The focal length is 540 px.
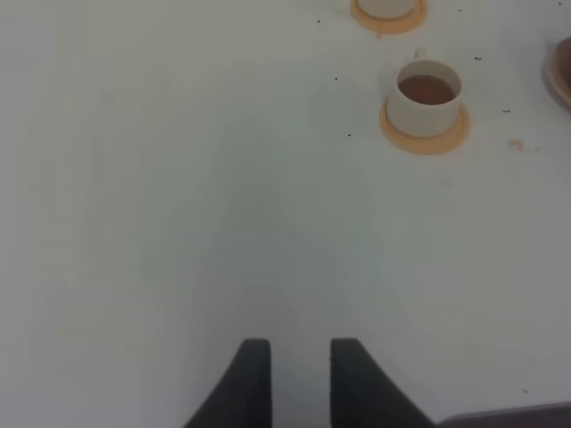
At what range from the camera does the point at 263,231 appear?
425 mm

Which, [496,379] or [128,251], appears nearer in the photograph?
[496,379]

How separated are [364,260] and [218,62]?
244 mm

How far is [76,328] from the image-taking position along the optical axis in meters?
0.401

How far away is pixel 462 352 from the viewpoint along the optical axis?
36.7 cm

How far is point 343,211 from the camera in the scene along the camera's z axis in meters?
0.427

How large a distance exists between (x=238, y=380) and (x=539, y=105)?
44.4cm

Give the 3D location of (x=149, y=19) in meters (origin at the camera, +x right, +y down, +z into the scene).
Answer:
(-0.136, -0.194, 0.553)

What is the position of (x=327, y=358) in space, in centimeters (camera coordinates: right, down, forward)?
(3.0, 10.2, 37.5)

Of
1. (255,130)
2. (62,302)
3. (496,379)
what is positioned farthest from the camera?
(255,130)

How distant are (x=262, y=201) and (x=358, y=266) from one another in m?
0.094

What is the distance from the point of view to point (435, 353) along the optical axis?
0.368 meters

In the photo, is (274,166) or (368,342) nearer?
(368,342)

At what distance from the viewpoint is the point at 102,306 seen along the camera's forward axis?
0.407 metres

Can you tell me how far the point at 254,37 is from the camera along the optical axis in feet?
1.736

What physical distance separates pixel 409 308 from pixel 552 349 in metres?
0.094

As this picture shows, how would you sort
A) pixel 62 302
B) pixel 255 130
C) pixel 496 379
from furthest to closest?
pixel 255 130 > pixel 62 302 > pixel 496 379

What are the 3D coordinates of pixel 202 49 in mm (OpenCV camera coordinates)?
(-79, -156, 527)

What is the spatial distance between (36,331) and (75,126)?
18.7 centimetres

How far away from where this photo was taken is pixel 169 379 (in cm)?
37.9

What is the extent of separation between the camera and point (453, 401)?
352mm

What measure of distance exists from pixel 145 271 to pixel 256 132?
0.152 m

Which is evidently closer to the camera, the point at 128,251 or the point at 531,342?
the point at 531,342
